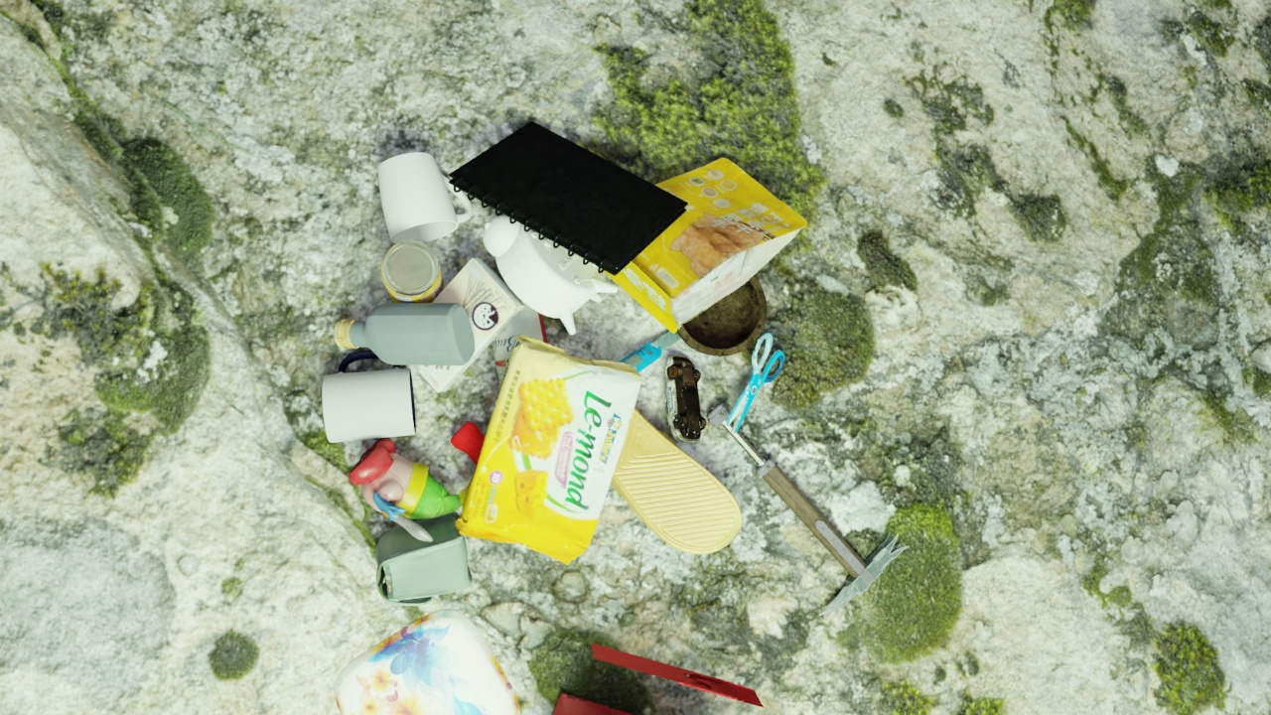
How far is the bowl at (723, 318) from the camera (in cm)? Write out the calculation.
Opposite edges: (683, 341), (762, 289)
Physical size: about 12.0 cm
Size in the image = sqrt((762 - 683)^2 + (341 - 289)^2) = 95 px
Focal length: about 910 px
Depth = focal length * physical size / size in the image = 910 * 12.0 / 95 = 114.9 cm
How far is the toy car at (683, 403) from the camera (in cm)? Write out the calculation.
Opposite edges: (683, 355), (687, 441)
Physical size: about 10.9 cm
Size in the image = sqrt((687 - 683)^2 + (441 - 355)^2) = 86 px
Depth = focal length * physical size / size in the image = 910 * 10.9 / 86 = 115.3 cm
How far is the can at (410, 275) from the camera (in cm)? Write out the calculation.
Opposite edges: (379, 270), (441, 270)
Physical size: about 7.3 cm
Size in the image = 441 - 379 = 62 px
Depth = focal length * physical size / size in the image = 910 * 7.3 / 62 = 107.1 cm
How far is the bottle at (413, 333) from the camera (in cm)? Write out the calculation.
Opposite edges: (334, 335), (473, 333)
Physical size: about 16.0 cm
Size in the image = sqrt((473 - 334)^2 + (335 - 333)^2) = 139 px
Depth = focal length * physical size / size in the image = 910 * 16.0 / 139 = 104.7 cm
